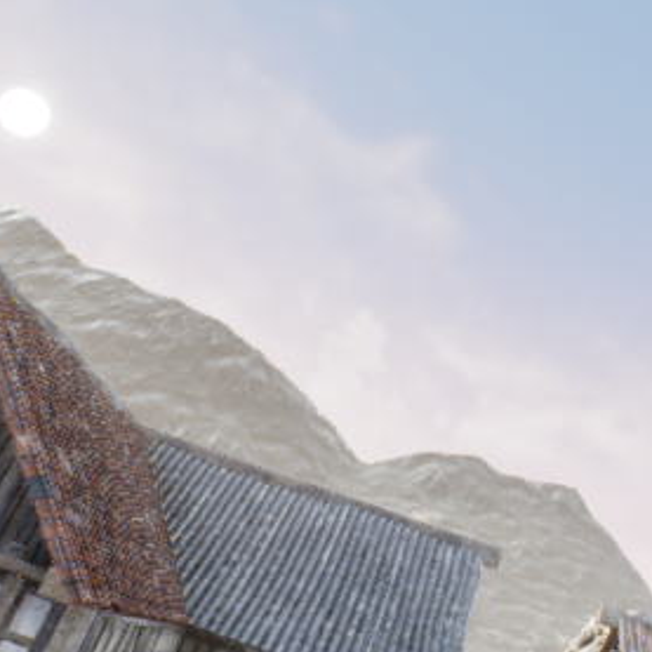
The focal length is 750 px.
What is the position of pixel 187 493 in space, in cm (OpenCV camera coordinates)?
(-245, 323, 1508)

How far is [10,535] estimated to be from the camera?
28.0 feet

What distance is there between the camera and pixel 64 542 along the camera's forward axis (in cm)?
787

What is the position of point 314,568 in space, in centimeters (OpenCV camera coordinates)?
(-7, 445, 1392)

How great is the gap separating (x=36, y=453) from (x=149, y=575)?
3.49 m

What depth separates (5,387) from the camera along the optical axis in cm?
849

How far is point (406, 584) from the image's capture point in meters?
13.9

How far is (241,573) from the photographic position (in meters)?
13.6

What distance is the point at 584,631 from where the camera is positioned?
23412 mm

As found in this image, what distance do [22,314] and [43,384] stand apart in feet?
3.72

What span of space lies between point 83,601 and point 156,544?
5027mm

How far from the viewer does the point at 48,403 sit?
31.8ft

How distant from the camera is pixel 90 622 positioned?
8.56m

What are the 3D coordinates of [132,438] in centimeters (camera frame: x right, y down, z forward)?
(-336, 214, 1485)

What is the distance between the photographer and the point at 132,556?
34.5 feet
